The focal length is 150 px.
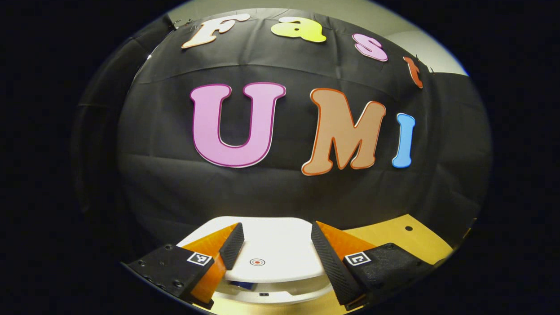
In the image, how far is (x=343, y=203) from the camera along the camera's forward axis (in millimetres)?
510

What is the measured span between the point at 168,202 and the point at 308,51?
0.855 metres

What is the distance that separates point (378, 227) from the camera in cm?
51.0

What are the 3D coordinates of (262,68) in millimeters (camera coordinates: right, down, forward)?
(-54, -314, 357)

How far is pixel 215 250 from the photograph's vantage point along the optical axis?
80 mm

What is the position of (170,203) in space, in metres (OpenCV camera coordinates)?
(-0.453, 0.216, 0.430)

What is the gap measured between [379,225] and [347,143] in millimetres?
560

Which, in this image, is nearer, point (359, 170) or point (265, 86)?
point (265, 86)

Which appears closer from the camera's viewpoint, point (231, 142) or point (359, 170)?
point (231, 142)

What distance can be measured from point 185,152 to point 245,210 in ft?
1.047

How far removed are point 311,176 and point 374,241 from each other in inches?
18.71

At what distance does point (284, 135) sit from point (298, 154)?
79mm

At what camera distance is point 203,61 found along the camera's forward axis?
1.094ft

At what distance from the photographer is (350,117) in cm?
38.6

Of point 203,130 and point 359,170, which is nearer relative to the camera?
point 203,130

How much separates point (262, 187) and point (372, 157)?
0.431 metres

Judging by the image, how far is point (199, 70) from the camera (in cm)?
34.0

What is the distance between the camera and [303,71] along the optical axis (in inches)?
14.44

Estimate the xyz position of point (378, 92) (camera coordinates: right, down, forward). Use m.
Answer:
(0.374, -0.278, 0.385)

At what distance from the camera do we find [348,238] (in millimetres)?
94

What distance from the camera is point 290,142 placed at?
0.416 m
